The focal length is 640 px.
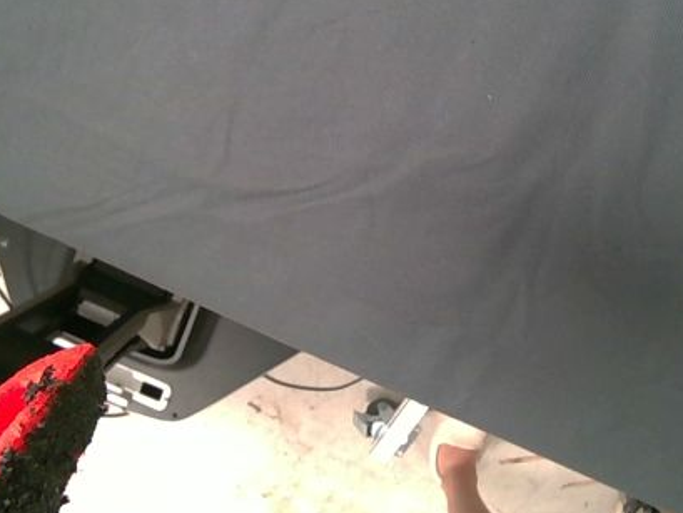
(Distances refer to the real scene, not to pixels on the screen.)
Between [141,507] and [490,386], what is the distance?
1.493 metres

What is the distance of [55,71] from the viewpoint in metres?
0.318

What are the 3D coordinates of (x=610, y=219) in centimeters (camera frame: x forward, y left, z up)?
(31.4, -13.4, 1.8)

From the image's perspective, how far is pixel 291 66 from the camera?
0.997 ft

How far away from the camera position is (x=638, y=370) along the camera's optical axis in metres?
0.345

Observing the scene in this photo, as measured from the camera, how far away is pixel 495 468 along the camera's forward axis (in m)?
1.478

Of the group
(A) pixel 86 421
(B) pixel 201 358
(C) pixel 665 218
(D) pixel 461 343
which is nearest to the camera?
(A) pixel 86 421

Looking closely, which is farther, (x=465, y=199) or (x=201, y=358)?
(x=201, y=358)

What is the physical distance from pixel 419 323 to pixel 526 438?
0.306 ft

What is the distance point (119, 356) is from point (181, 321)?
176mm

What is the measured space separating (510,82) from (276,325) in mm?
179

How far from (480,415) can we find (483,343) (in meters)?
0.045

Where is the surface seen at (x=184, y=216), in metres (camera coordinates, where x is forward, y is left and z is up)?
(0.343, 0.083, 0.022)

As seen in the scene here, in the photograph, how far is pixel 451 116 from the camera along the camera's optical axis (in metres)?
0.304

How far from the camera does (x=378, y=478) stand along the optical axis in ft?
5.151

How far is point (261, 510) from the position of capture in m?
1.614

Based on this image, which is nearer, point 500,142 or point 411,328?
point 500,142

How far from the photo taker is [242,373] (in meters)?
1.136

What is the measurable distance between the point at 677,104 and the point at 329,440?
1363 millimetres

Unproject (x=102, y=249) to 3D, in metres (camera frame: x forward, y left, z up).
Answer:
(0.359, 0.131, 0.004)

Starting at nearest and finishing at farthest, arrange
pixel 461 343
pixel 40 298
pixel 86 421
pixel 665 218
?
pixel 86 421, pixel 665 218, pixel 461 343, pixel 40 298

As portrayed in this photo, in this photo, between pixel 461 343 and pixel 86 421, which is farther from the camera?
pixel 461 343

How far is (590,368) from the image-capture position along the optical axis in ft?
1.141
